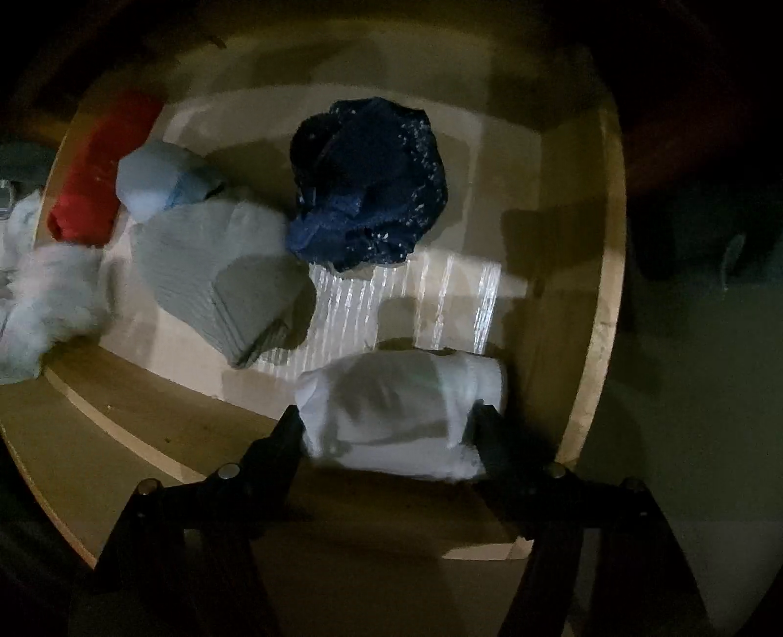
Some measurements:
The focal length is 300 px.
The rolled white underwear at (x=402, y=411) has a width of 2.5 inches.
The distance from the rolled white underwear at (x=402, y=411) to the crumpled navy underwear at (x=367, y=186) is 3.2 inches.
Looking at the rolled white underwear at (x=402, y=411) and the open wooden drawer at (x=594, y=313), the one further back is the rolled white underwear.
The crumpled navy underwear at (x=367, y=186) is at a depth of 3.8 inches.
